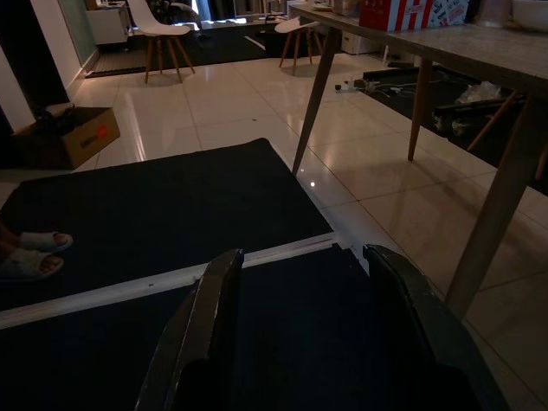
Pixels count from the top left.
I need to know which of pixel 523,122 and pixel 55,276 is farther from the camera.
pixel 55,276
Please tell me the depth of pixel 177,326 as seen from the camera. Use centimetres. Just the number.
7.2
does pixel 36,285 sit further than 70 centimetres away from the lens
Yep
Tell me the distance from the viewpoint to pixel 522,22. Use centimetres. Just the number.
67.4
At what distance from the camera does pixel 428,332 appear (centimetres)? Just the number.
7.0
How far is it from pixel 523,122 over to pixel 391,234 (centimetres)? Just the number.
77.2
